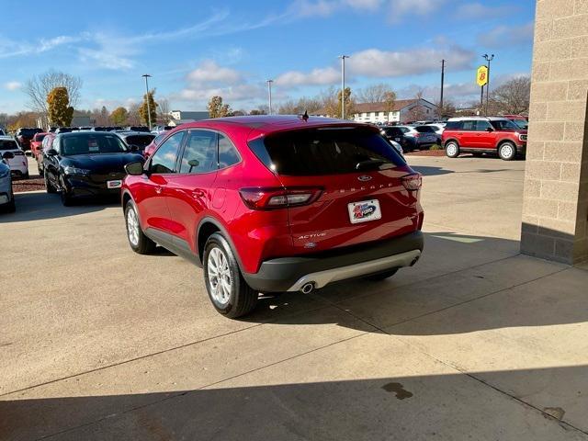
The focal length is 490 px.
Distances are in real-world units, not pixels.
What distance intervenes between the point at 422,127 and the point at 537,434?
27608mm

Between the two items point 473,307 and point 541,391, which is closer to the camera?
point 541,391

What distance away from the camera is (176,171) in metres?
5.06

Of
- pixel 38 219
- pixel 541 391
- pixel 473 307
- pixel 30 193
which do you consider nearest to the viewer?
pixel 541 391

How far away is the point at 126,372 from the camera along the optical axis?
11.2 feet

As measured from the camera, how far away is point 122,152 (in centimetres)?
1155

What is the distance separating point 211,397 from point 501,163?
1814 centimetres

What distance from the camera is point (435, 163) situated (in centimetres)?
1981

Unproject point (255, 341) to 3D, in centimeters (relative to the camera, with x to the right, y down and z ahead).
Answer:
(-30, 96, 386)

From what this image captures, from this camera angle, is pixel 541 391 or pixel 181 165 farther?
pixel 181 165

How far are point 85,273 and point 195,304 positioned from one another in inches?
71.1

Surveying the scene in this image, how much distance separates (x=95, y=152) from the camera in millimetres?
11469

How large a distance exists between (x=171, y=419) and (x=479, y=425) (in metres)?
1.76

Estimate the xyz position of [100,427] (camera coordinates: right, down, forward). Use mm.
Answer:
(-1114, 1193, 2811)

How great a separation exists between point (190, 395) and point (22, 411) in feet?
3.33

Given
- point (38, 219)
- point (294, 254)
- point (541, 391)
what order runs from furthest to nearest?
1. point (38, 219)
2. point (294, 254)
3. point (541, 391)

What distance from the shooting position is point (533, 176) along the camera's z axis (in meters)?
5.71

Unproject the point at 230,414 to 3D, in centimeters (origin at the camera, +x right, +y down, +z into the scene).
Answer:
(-38, 115, 289)

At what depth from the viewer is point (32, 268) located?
19.4 feet

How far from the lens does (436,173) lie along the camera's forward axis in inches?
619

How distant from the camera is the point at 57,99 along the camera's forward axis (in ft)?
166

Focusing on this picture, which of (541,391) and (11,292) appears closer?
(541,391)

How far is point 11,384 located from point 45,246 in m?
4.16
